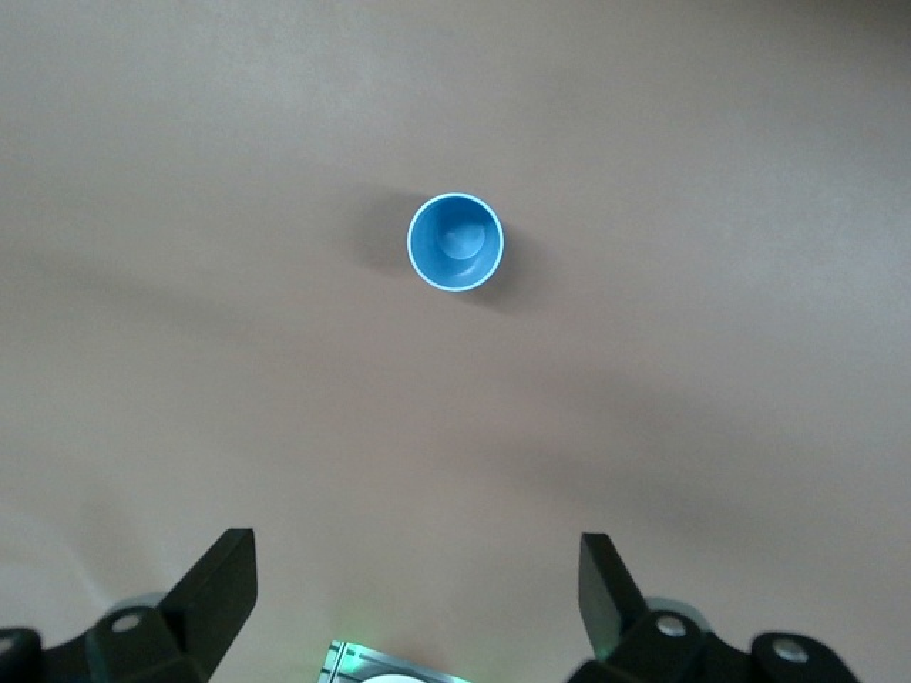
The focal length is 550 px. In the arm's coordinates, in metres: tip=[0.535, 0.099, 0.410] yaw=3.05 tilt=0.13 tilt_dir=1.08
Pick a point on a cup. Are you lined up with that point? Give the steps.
Cup: at (456, 242)
Spot straight below the gripper: (464, 308)
Offset right in the picture ≈ -0.007 m
Offset up in the picture ≈ 0.067 m
Picture right, in the arm's axes = (cos(yaw), sin(yaw)) = (cos(3.05), sin(3.05)) = (-0.996, 0.091)
Picture up, in the arm's axes = (-sin(yaw), cos(yaw)) = (-0.091, -0.996)
Move = offset right × picture right + offset up × picture up = -0.007 × (-0.996, 0.091) + 0.067 × (-0.091, -0.996) = (0.001, -0.067) m
New position = tip + move = (0.535, 0.099) + (0.001, -0.067) = (0.536, 0.032) m
Distance to move = √(0.001² + (-0.067)²) = 0.067 m
Lined up (within 0.02 m)? 0.067 ≥ 0.02, so no
